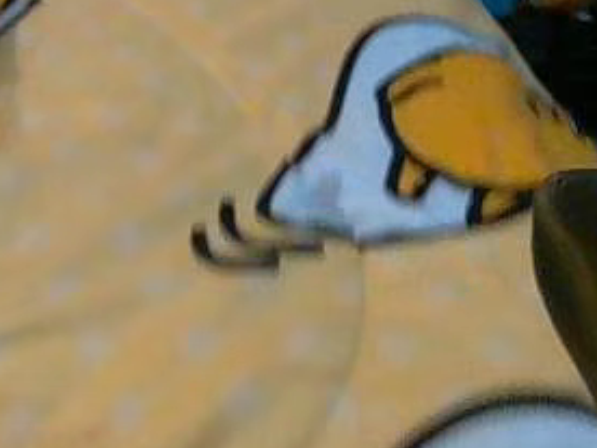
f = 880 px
Compared to the spot at [433, 163], how much farther from the lens is the spot at [472, 27]?
98 millimeters
Estimate the distance between the camera and the spot at [390, 5].
422 millimeters
The spot at [476, 245] is how far from the spot at [479, 48]?
138 millimeters
Tell me the distance from the viewpoint to the spot at [412, 163].
329 millimeters
Which is farther away in this picture, the spot at [476, 245] or the spot at [479, 48]?
The spot at [479, 48]
Let me check the distance from the spot at [433, 163] to the spot at [5, 128].
158 millimeters
What's the as-the-crow-flies distance from the spot at [390, 5] to the spot at [412, 163]?
124 millimeters
